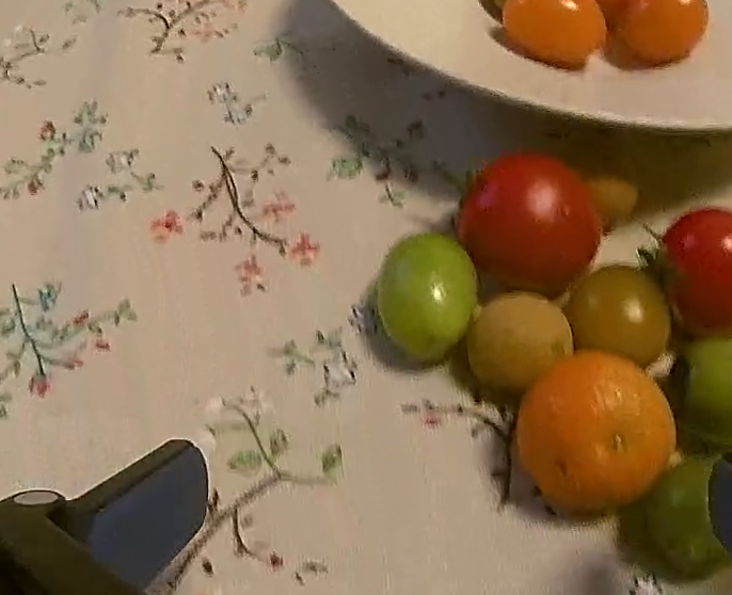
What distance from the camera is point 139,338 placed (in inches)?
8.54

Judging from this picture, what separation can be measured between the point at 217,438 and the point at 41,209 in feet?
0.350

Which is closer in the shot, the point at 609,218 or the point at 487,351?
the point at 487,351

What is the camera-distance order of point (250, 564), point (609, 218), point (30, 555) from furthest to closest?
point (609, 218) > point (250, 564) > point (30, 555)

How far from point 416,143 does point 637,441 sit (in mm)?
135

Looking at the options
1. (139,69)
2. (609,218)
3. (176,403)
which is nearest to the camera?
(176,403)

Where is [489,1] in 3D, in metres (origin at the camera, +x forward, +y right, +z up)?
(0.299, 0.047, 0.118)

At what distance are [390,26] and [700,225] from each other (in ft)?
0.392

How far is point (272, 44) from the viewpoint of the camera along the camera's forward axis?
0.960ft

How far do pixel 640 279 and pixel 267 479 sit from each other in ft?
0.355

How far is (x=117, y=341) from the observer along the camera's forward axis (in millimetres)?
216

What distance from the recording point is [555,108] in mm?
208

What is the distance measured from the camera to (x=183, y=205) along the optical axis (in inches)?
9.73

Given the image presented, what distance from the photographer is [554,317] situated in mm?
194

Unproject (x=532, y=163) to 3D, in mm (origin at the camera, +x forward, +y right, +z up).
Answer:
(212, 45, 37)

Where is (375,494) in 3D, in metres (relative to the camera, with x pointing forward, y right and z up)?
(0.189, 0.002, -0.048)

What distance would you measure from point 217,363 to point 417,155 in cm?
9.9

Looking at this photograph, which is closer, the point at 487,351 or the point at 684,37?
the point at 487,351

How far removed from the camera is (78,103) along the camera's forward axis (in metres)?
0.278

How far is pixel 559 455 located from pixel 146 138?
17.6 centimetres

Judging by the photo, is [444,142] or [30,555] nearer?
[30,555]

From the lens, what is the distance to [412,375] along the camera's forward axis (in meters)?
0.209

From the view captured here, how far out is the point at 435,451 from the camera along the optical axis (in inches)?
7.72
